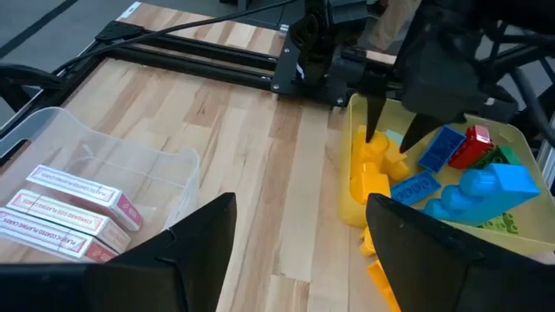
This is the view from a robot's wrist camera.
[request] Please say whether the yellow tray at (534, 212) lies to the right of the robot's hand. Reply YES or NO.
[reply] YES.
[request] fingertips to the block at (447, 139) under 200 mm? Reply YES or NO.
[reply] NO.
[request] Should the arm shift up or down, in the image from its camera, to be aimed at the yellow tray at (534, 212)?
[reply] Down.
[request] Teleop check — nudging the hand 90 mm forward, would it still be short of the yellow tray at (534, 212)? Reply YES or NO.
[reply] YES.
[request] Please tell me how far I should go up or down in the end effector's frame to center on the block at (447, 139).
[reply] 50 mm down.
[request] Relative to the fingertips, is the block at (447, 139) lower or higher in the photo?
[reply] Higher.
